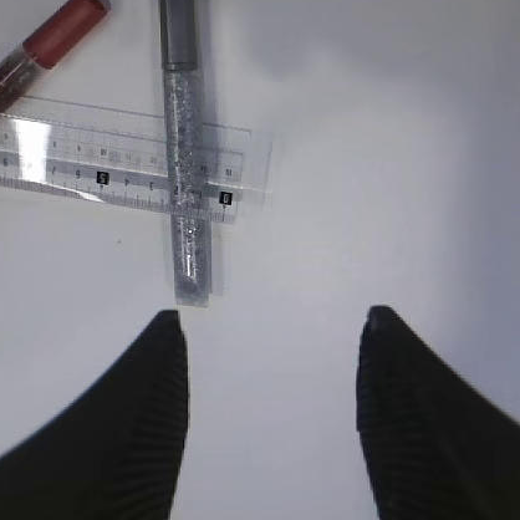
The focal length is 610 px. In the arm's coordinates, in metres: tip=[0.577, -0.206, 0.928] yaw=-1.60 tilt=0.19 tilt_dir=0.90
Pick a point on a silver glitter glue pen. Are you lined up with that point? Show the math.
Silver glitter glue pen: at (177, 0)
Going straight down, the gripper lands at: (313, 162)
Offset right in the image: about -0.051 m
Offset up in the image: about 0.062 m
Image right, in the arm's axes = (cos(yaw), sin(yaw)) = (cos(-1.60), sin(-1.60)) = (-0.029, -1.000)
Image up, in the arm's axes = (-sin(yaw), cos(yaw)) = (1.000, -0.029)
Move = offset right * image right + offset up * image up = -0.051 * (-0.029, -1.000) + 0.062 * (1.000, -0.029) = (0.063, 0.049) m
Target = tip + move = (0.577, -0.206) + (0.063, 0.049) = (0.640, -0.157) m
Distance to move = sqrt(0.063^2 + 0.049^2) = 0.080 m
Lined up (within 0.02 m)? 0.080 >= 0.02, so no
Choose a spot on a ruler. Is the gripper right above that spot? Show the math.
Ruler: at (50, 147)
Going straight down, the gripper lands at: (313, 162)
Offset right in the image: about -0.103 m
Offset up in the image: about 0.006 m
Image right, in the arm's axes = (cos(yaw), sin(yaw)) = (cos(-1.60), sin(-1.60)) = (-0.029, -1.000)
Image up, in the arm's axes = (-sin(yaw), cos(yaw)) = (1.000, -0.029)
Move = offset right * image right + offset up * image up = -0.103 * (-0.029, -1.000) + 0.006 * (1.000, -0.029) = (0.009, 0.103) m
Target = tip + move = (0.577, -0.206) + (0.009, 0.103) = (0.586, -0.103) m
Distance to move = sqrt(0.009^2 + 0.103^2) = 0.103 m
Lined up (within 0.02 m)? 0.103 >= 0.02, so no
